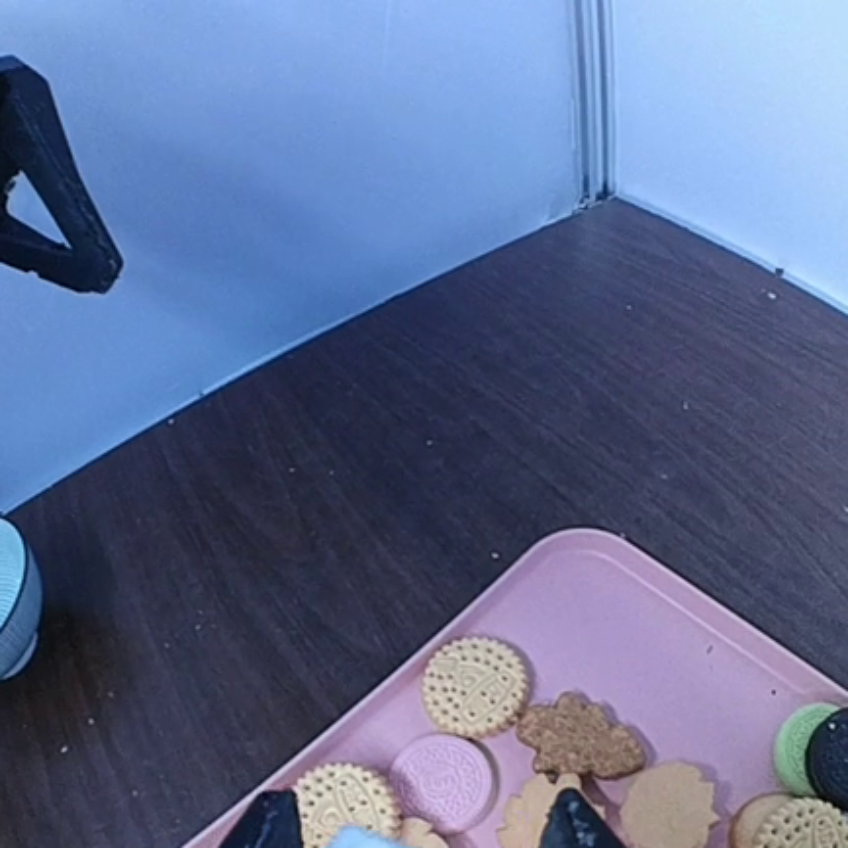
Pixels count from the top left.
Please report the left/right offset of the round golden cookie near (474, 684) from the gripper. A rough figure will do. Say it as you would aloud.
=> Right: three centimetres.
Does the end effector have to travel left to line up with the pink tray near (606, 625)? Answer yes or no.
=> No.
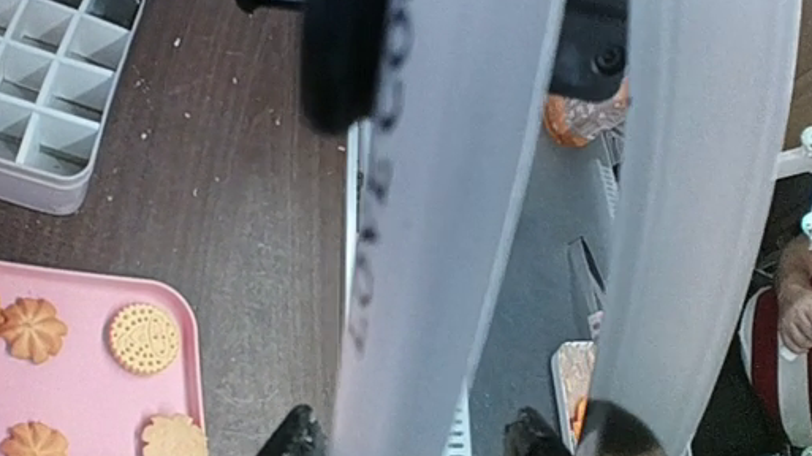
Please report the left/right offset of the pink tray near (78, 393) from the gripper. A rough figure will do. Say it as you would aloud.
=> Left: twenty-one centimetres.
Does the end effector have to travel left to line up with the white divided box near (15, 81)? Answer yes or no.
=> Yes.
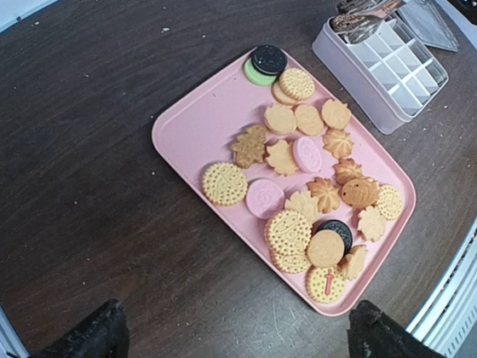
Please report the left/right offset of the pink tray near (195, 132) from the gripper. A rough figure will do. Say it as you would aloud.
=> Left: five centimetres.
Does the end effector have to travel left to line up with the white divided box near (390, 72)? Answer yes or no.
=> No.
